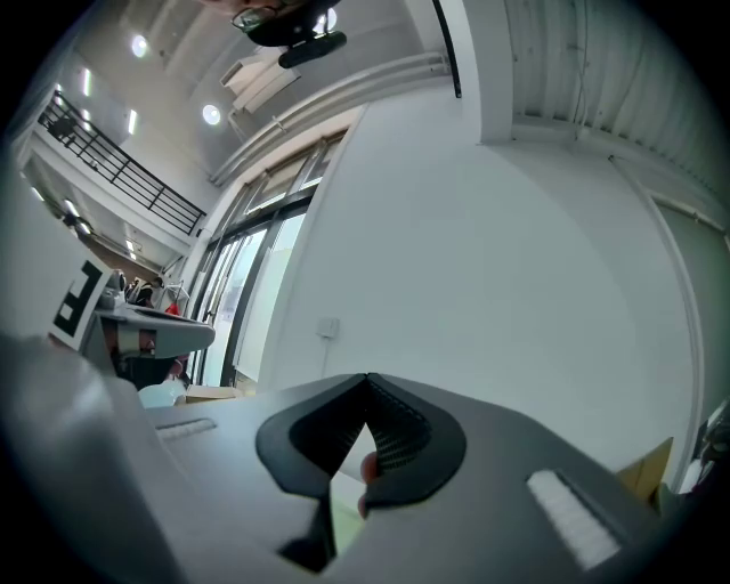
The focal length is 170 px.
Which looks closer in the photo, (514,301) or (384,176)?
(514,301)

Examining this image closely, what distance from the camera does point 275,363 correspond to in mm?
744

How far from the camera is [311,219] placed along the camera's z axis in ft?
3.35

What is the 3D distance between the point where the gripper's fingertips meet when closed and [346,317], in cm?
59.6

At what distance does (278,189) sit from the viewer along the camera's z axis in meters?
2.53

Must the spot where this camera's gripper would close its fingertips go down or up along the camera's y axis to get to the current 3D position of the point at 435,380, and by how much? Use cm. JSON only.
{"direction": "down", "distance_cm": 23.6}

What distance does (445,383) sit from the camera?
46.9 centimetres

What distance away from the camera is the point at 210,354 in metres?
1.60

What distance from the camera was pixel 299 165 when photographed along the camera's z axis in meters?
2.64

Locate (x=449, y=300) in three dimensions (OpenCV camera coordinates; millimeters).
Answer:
(284, 41, 557)

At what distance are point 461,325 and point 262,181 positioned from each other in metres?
4.39

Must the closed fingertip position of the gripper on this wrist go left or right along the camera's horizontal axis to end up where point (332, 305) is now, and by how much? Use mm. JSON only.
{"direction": "left", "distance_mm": 143}

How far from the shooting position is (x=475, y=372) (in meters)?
0.45

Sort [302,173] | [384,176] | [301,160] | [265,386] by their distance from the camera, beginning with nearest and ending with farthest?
[265,386] < [384,176] < [302,173] < [301,160]

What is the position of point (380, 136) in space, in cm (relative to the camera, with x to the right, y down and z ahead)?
(11.4, -128.6, 117.3)

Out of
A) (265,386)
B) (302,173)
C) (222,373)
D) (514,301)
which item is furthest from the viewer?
(302,173)

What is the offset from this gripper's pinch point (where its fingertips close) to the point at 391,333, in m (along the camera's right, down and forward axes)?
(0.096, 0.107, 0.492)

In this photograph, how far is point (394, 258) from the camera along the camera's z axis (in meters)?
0.70

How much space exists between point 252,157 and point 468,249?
509.3 centimetres

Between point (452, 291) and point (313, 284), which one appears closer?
point (452, 291)

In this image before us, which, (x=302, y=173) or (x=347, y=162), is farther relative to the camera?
(x=302, y=173)

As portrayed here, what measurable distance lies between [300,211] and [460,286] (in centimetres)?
186.8

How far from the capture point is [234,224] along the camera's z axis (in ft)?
7.98

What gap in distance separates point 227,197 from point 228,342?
397.7cm

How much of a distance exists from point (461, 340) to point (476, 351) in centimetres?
5.9

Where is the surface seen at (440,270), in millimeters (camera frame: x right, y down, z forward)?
(273, -66, 607)

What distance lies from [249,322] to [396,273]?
154.9cm
